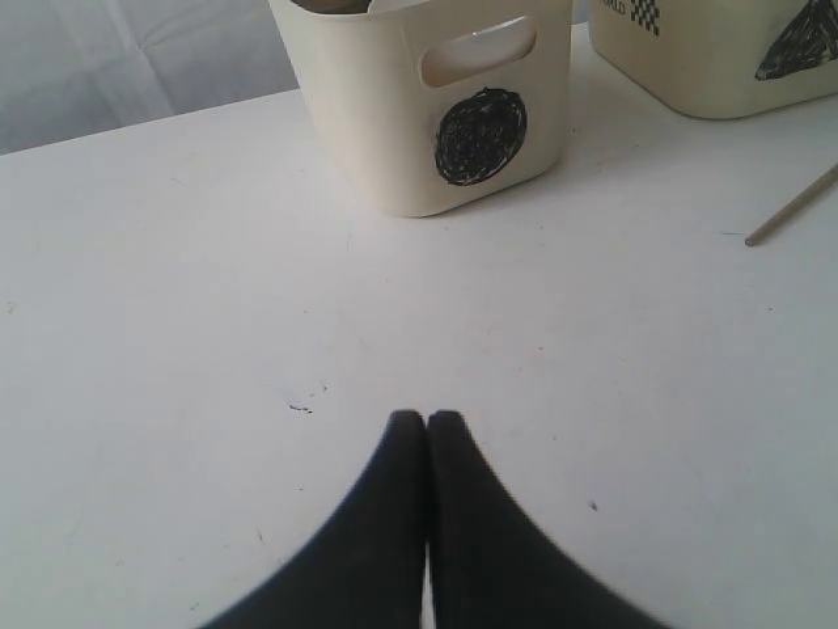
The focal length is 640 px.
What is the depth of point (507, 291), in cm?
39.1
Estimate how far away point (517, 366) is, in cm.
34.0
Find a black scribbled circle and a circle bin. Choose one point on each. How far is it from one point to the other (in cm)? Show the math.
Black scribbled circle: at (481, 134), depth ≈ 43.0 cm
Circle bin: at (428, 134), depth ≈ 41.5 cm
Offset across the image ≈ 3.5 cm
Depth offset = 43.0 - 41.5 = 1.5 cm
Straight-line distance = sqrt(offset across the image^2 + depth offset^2) = sqrt(3.5^2 + 1.5^2) = 3.8 cm
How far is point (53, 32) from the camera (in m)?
0.691
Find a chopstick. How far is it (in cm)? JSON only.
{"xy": [801, 202], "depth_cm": 40.8}
